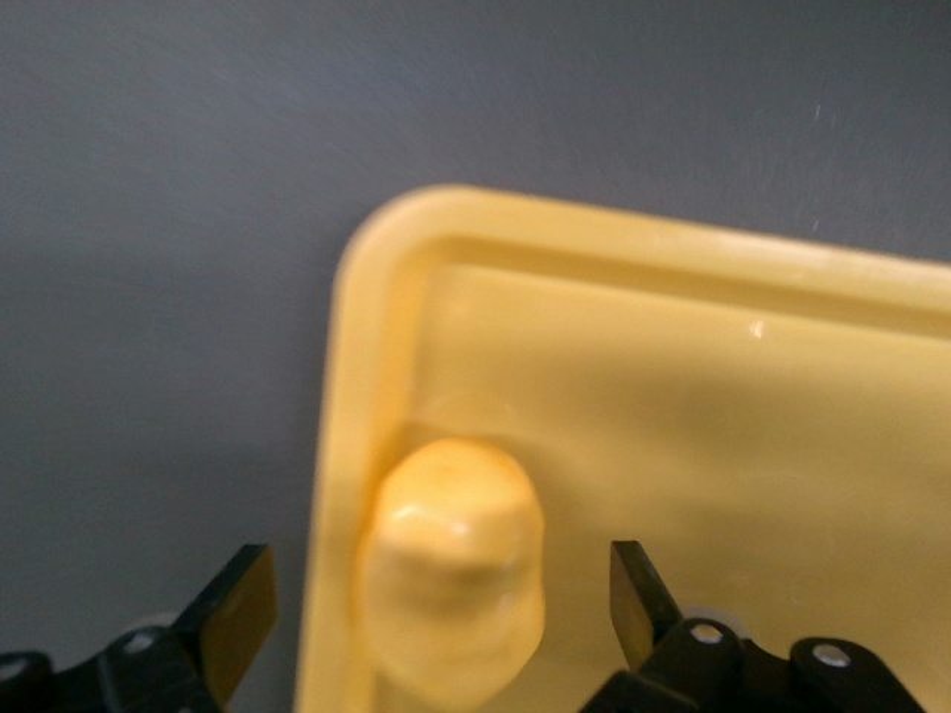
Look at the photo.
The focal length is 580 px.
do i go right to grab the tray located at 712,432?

yes

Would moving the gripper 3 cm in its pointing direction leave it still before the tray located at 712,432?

yes

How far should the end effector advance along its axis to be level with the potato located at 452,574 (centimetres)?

about 0.7 cm

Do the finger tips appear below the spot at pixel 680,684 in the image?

no

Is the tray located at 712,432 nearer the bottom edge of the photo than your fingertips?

no

